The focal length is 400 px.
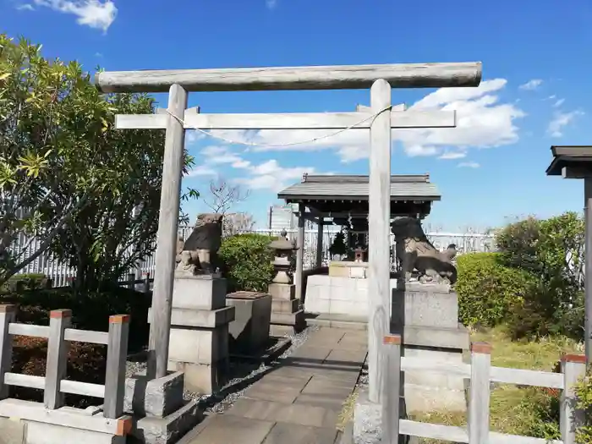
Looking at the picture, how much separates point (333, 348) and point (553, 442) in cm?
510

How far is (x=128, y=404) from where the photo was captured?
3941mm

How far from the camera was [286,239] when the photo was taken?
10.0 metres

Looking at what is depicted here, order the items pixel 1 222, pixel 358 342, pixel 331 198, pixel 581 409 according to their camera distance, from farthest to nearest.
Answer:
pixel 331 198 > pixel 358 342 > pixel 1 222 > pixel 581 409

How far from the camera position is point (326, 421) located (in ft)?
13.7

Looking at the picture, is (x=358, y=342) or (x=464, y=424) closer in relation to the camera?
(x=464, y=424)

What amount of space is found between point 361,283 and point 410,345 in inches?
280

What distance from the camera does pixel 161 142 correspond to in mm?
7035

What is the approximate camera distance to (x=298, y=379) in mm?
5559

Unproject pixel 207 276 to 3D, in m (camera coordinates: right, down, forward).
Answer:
(-1.10, 0.68, 5.01)

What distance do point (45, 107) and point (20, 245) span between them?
4135 mm

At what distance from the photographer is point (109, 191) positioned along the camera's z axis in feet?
20.8

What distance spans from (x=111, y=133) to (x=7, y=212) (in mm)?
1797

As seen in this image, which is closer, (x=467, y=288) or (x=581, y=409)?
(x=581, y=409)

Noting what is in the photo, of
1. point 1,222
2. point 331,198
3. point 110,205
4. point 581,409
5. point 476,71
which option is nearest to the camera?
point 581,409

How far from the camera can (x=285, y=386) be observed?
5.22 meters

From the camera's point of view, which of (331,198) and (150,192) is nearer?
(150,192)

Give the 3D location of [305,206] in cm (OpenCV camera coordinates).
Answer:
(31, -48, 1273)

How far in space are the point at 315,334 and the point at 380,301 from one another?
550 centimetres

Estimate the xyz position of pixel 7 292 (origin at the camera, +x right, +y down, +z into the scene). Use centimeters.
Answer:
(-437, 106, 607)

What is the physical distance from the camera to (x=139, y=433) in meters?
3.48

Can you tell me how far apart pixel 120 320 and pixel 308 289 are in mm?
8649

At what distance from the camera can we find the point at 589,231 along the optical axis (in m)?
4.58
